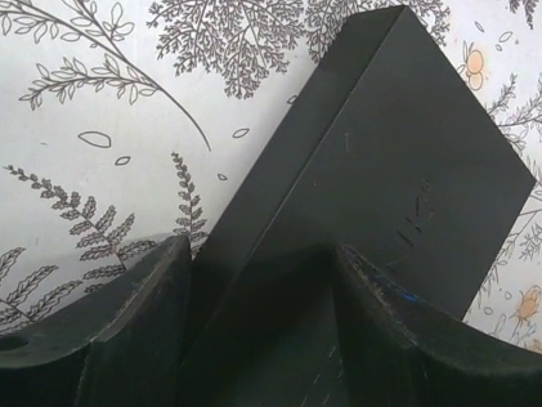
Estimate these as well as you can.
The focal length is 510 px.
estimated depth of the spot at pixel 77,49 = 12.7 cm
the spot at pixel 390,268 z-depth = 17.1 cm
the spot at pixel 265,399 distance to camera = 15.8 cm
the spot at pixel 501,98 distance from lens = 21.9 cm
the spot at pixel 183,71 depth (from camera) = 14.3 cm
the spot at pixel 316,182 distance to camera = 14.7 cm
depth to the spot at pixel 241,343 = 14.7 cm
